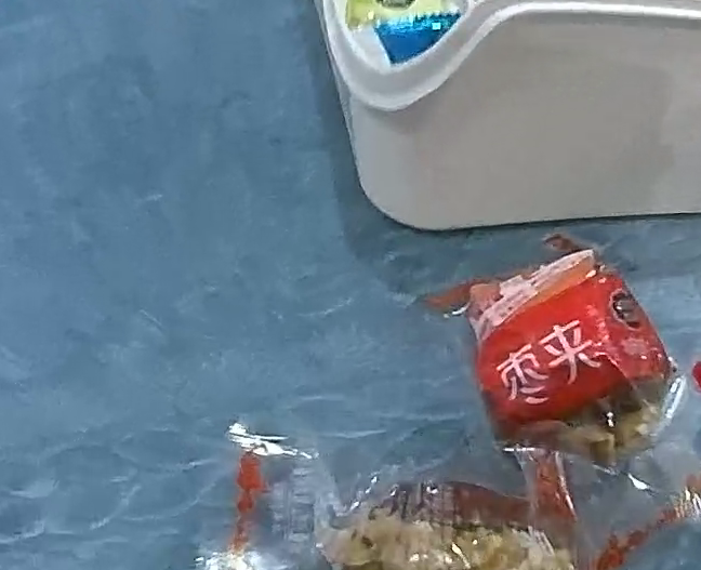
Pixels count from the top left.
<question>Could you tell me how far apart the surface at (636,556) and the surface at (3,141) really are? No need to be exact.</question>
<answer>26 centimetres</answer>
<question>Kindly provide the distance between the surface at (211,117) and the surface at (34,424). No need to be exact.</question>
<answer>12 centimetres</answer>
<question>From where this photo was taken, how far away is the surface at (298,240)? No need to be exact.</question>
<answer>20 centimetres</answer>
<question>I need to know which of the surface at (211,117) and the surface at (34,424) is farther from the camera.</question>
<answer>the surface at (211,117)</answer>
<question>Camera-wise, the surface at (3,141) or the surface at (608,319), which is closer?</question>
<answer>the surface at (608,319)</answer>
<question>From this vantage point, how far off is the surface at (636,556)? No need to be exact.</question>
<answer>14 centimetres</answer>
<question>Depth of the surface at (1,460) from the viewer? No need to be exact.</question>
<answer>16 centimetres</answer>
